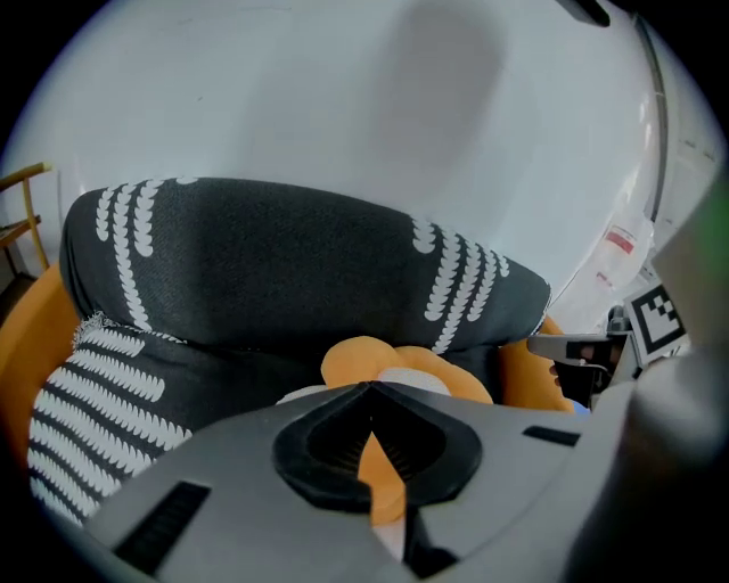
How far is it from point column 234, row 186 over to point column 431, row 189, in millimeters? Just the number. 317
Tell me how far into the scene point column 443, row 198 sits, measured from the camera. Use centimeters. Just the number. 28.6
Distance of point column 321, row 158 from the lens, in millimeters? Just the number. 213
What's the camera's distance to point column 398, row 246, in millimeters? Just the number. 266
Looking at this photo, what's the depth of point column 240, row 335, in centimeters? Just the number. 25.7
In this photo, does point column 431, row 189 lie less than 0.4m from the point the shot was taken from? yes
